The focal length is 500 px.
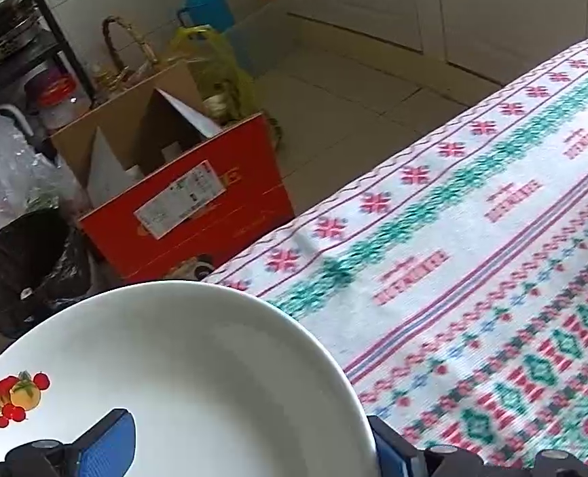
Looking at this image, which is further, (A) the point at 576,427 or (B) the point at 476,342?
(B) the point at 476,342

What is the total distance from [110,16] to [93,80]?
0.37m

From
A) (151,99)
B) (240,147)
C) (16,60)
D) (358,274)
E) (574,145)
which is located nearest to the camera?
(358,274)

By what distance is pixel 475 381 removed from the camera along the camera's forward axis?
0.18 meters

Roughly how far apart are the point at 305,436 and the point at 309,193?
102.9 centimetres

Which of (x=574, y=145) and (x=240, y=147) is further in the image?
(x=240, y=147)

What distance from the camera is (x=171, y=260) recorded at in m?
0.79

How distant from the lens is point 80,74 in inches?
46.63

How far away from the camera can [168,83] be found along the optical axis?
93.8 centimetres

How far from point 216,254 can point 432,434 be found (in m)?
0.69

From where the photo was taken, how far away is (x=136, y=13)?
4.860 ft

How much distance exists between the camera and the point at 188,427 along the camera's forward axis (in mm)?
154

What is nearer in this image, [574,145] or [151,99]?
[574,145]

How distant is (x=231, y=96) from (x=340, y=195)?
95.5 centimetres

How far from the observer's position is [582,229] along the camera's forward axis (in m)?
0.21

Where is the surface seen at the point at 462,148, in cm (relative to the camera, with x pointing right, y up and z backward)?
(9.3, 5.1, -26.7)

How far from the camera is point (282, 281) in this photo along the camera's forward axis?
233 mm

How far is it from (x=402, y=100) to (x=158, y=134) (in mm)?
668

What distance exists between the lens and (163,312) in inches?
6.59

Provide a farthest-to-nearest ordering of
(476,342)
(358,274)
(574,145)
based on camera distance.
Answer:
(574,145) > (358,274) > (476,342)

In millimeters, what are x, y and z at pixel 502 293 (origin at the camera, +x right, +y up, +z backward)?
(90, -21, -203)

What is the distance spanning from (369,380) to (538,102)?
0.21m

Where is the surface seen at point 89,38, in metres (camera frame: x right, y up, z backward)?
(-0.628, 0.658, -1.433)
